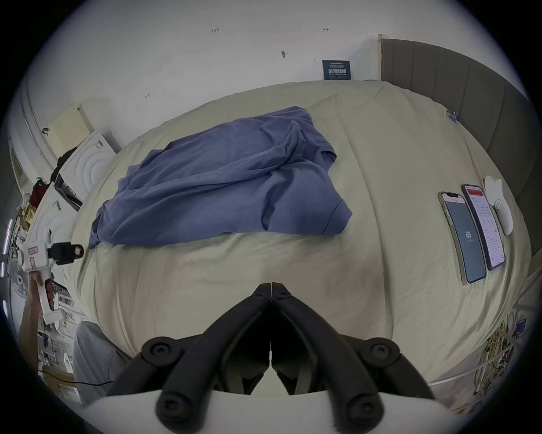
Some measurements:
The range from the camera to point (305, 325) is 6.2 centimetres.
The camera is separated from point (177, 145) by 35.3 centimetres.
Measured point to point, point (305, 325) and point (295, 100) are 55.0 centimetres apart.
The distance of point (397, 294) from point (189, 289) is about 22.9 centimetres.
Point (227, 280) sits 16.2 centimetres from the camera.
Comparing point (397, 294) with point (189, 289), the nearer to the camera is point (397, 294).
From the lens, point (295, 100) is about 41.4 centimetres away.
